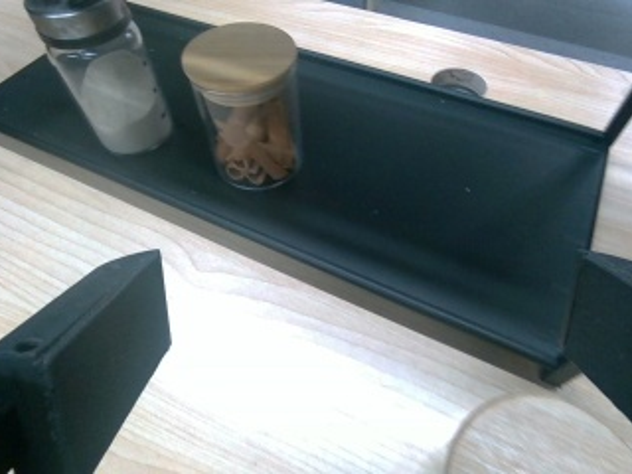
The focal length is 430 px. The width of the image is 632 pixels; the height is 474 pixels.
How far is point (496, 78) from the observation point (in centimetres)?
38.1

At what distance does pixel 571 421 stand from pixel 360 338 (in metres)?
0.123

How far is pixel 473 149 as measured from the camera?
315mm

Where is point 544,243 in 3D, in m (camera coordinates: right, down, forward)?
(0.144, 0.004, 0.267)

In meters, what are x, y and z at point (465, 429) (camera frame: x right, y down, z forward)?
(0.050, 0.064, 0.141)

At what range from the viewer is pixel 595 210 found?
0.918ft

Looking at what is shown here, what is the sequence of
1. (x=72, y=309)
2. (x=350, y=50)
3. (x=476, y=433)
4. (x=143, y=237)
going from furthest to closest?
(x=350, y=50), (x=143, y=237), (x=476, y=433), (x=72, y=309)

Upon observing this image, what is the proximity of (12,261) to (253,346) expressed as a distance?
17.7cm

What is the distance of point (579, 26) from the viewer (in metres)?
1.485

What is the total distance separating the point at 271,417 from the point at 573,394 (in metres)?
0.163

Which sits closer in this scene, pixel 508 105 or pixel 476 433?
pixel 476 433

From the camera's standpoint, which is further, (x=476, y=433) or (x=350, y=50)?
(x=350, y=50)

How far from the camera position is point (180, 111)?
1.145ft

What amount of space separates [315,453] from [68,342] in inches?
7.18

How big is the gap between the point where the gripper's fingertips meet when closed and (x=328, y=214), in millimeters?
175

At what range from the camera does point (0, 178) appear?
0.331 metres

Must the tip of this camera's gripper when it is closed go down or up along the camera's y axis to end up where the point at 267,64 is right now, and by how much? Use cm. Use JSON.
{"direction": "up", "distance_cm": 10.5}

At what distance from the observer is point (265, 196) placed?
29.5cm

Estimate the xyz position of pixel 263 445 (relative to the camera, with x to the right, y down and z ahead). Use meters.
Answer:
(-0.026, 0.106, 0.217)

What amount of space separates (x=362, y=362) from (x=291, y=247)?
79 millimetres

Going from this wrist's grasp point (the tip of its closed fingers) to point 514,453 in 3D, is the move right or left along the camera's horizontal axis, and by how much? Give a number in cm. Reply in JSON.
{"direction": "right", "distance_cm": 5.2}

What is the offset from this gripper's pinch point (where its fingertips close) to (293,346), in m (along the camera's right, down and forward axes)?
(-0.025, 0.054, 0.135)

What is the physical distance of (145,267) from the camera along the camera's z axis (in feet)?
0.278

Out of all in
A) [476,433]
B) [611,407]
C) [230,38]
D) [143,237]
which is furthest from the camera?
[143,237]

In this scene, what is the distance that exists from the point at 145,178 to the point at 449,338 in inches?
9.10

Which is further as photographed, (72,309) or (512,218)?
(512,218)

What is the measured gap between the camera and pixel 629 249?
0.276 m
